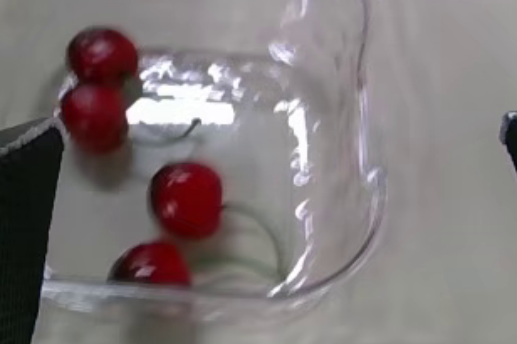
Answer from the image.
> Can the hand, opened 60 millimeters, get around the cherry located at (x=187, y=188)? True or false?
True
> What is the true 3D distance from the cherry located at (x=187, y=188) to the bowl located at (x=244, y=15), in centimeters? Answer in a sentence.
The actual distance between the cherry located at (x=187, y=188) and the bowl located at (x=244, y=15) is close to 10.8 centimeters.
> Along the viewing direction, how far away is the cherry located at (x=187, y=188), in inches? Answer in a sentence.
Looking through the camera, the cherry located at (x=187, y=188) is about 10.2 inches away.
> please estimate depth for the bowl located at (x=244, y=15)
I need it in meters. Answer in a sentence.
From the viewpoint of this photo, the bowl located at (x=244, y=15) is 0.332 meters away.
